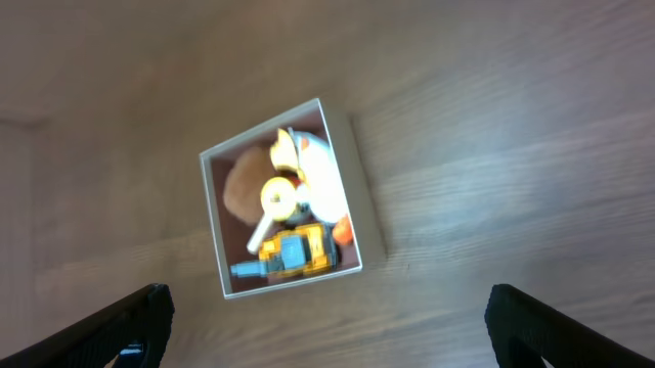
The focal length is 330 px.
Q: How far does the brown plush sit to either side of the jaws? [centimetres] Tell me briefly.
A: That's 9 centimeters to the left.
Q: From the tips of the fingers, how far forward along the approach axis is the brown plush? [centimetres] Tell me briefly.
A: Estimated 33 centimeters.
